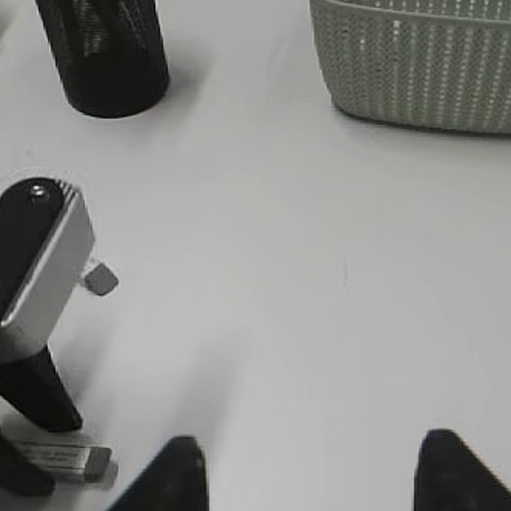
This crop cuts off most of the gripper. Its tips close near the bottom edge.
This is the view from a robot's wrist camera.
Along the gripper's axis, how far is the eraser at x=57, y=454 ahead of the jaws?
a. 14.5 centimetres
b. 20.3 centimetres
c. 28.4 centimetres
b
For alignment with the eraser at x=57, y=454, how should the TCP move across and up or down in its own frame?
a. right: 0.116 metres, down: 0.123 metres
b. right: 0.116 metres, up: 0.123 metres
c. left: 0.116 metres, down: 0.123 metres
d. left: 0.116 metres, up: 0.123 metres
c
